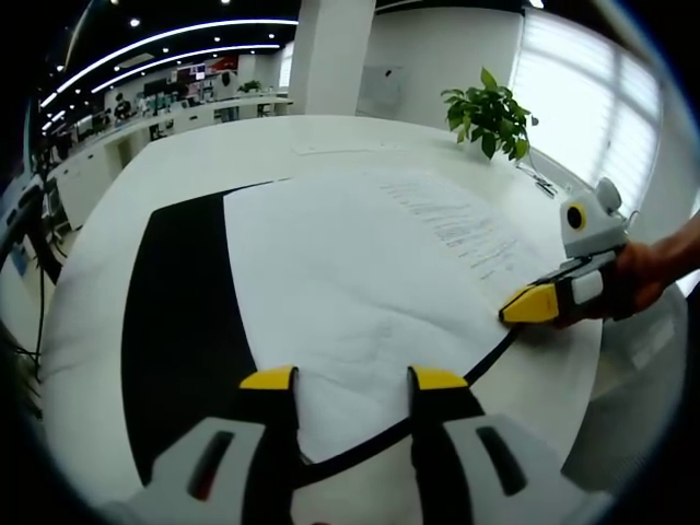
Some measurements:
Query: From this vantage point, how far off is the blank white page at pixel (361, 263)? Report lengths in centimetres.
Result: approximately 19.4 centimetres
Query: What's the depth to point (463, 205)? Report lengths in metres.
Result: approximately 0.317 metres
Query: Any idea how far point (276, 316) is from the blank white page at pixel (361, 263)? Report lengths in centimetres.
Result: approximately 8.4 centimetres
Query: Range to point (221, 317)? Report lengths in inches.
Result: approximately 5.5 inches
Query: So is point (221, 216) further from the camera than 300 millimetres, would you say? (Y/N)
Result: N
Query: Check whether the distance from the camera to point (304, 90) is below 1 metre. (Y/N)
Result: N
